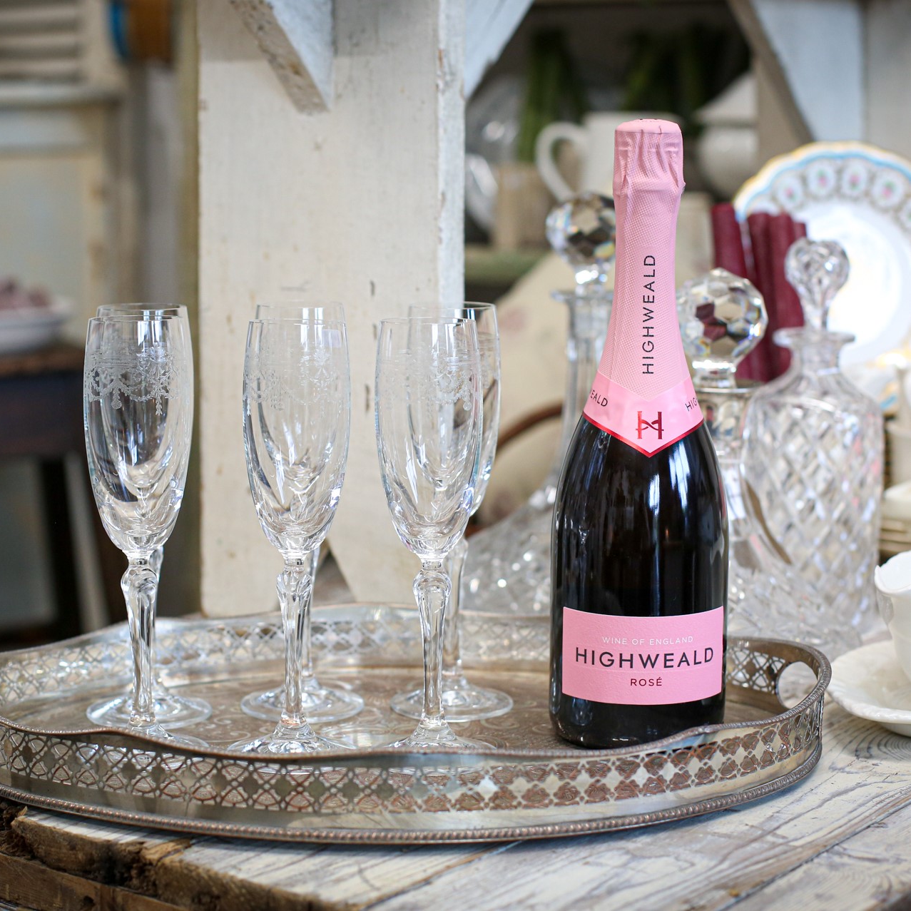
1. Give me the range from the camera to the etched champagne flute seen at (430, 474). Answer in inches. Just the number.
42.5
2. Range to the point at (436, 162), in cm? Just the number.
134.9
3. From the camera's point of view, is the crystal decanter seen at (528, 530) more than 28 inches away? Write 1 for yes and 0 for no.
1
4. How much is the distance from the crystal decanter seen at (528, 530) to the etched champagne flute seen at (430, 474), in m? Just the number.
0.380
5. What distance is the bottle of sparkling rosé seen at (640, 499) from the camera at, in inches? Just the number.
44.0
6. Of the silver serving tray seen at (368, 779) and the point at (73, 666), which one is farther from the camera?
point at (73, 666)
